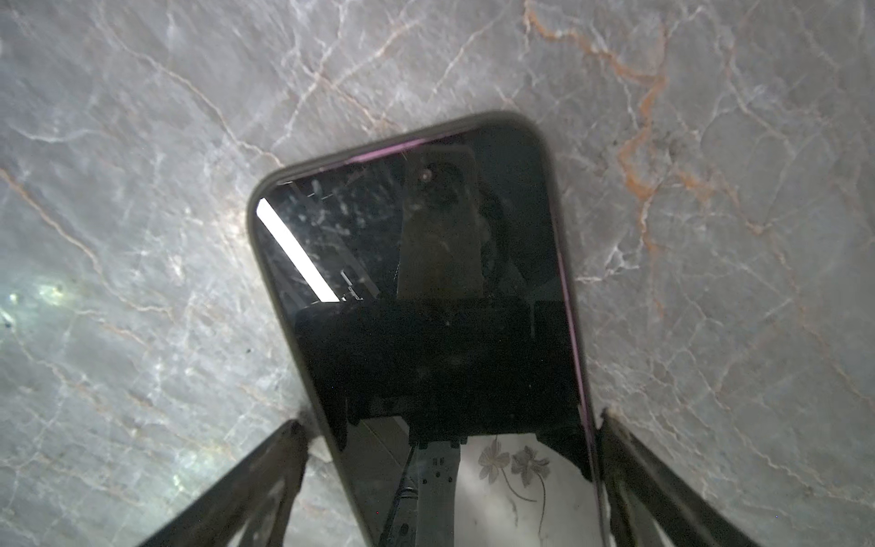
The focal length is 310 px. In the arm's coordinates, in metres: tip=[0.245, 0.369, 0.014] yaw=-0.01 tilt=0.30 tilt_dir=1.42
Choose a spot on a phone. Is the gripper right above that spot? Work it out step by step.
Phone: pixel (411, 265)
Spot straight below the gripper: (444, 432)
Gap right in the picture ≈ -0.010 m
Gap up in the picture ≈ 0.051 m
Picture right, in the arm's axes = (cos(yaw), sin(yaw)) = (cos(-0.01), sin(-0.01)) = (1.000, -0.010)
Picture up, in the arm's axes = (-sin(yaw), cos(yaw)) = (0.010, 1.000)
Move = gap right × picture right + gap up × picture up = -0.010 × (1.000, -0.010) + 0.051 × (0.010, 1.000) = (-0.009, 0.051) m
Goal = tip + move = (0.245, 0.369) + (-0.009, 0.051) = (0.236, 0.420) m
Length of the move = √((-0.009)² + 0.051²) = 0.052 m
Lined up (within 0.02 m)? 0.052 ≥ 0.02, so no
